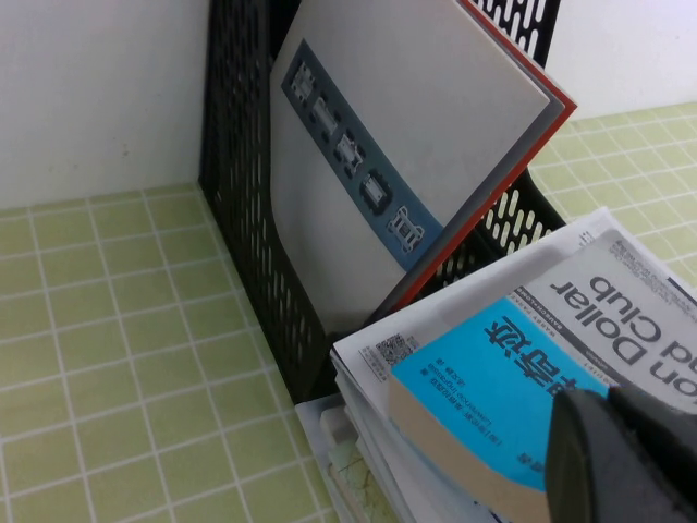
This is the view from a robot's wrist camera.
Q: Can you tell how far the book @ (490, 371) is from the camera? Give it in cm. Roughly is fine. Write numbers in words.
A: forty-one centimetres
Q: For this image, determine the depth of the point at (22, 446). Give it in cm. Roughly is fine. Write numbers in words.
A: forty-six centimetres
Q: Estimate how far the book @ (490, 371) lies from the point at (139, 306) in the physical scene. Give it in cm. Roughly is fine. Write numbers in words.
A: thirty centimetres
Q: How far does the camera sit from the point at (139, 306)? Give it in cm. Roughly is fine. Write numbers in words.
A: fifty-six centimetres
